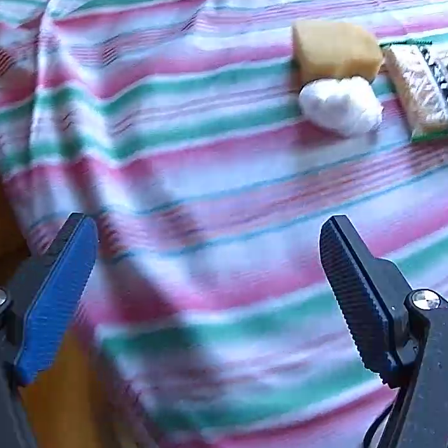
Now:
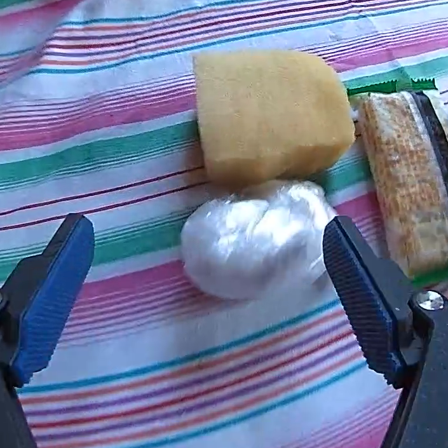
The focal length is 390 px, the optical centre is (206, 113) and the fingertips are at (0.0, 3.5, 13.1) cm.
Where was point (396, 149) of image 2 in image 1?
[408, 70]
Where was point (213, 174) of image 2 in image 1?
[307, 78]
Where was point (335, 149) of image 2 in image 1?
[373, 63]
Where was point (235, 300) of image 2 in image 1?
[329, 135]
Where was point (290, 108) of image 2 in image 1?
[348, 44]
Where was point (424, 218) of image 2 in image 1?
[427, 102]
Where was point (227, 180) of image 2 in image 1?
[317, 77]
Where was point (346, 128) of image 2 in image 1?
[378, 56]
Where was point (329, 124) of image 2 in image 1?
[369, 52]
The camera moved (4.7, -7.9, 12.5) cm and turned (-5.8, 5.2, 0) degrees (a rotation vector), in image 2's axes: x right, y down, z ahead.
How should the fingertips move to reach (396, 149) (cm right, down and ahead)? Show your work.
Match in image 1: (408, 70)
Lens distortion: too large to triangulate
Depth by eye ≈ 16.3 cm
Right of the camera ≈ 8.7 cm
Down from the camera ≈ 1.7 cm
Offset = (right, down, depth) − fingertips = (8.7, 1.7, 16.3) − (0.0, 3.5, 13.1) = (8.7, -1.8, 3.2) cm
Between the fingers? no
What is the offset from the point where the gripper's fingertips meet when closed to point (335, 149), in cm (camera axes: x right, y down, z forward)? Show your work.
Match in image 1: (373, 63)
Lens distortion: large, but it has little effect on this depth
With the camera's turn undone = (373, 63) rotated by (5.8, -5.2, 0) degrees = (335, 25)
Parallax in y = 25 − 149 = -124 px
Pixels from centre = 25 − 113 = -88 px
Depth = (focal length × move down − pixels from centre × move ahead) / parallax = (390 × (-7.9) − (-88) × 12.5) / (-124) = (-3081 − (-1100)) / (-124) = -1981 / (-124) = 16.0 cm
Right of the camera ≈ 5.5 cm
Down from the camera ≈ 1.5 cm
Offset = (right, down, depth) − fingertips = (5.5, 1.5, 16.0) − (0.0, 3.5, 13.1) = (5.5, -2.0, 2.9) cm
Between the fingers? no
